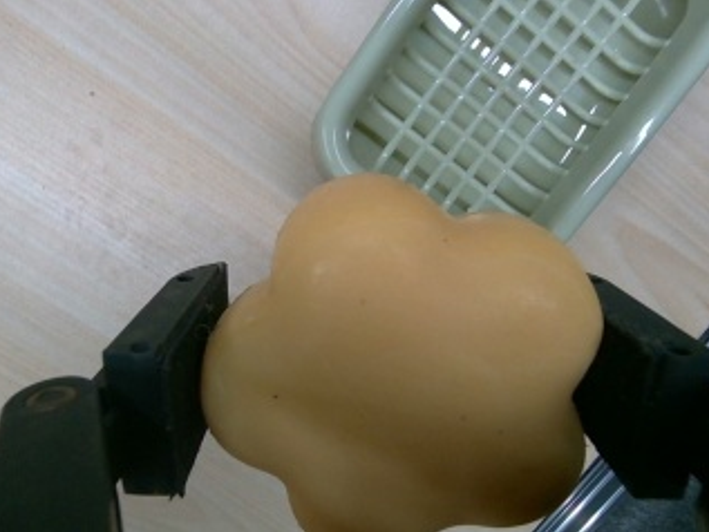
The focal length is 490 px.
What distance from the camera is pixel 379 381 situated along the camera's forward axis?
7.0 centimetres

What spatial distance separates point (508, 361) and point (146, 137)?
5.91 inches

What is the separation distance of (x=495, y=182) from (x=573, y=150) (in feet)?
0.096

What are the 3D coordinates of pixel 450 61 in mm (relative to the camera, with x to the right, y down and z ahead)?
(33, -70, 168)

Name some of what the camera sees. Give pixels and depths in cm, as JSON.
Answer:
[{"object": "yellow-orange lobed soap", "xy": [403, 356], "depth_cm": 6.8}, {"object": "soap dish", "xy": [537, 99], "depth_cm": 17.1}]

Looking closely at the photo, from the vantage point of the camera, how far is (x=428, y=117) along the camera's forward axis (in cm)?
17.2

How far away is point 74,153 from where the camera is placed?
16.8cm

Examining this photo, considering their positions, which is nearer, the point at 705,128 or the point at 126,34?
the point at 126,34

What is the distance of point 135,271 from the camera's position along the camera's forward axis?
178mm

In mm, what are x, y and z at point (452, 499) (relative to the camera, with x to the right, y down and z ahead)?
(15, 37, 76)

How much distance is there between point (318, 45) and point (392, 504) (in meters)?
0.147

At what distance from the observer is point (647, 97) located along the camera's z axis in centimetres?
15.7

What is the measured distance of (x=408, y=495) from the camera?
0.251 feet

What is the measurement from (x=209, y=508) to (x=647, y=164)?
0.717 feet

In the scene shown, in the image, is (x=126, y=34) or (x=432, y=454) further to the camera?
(x=126, y=34)

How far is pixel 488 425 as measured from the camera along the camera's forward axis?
72mm

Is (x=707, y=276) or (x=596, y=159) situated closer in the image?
(x=596, y=159)

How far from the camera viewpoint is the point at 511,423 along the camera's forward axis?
0.072 m
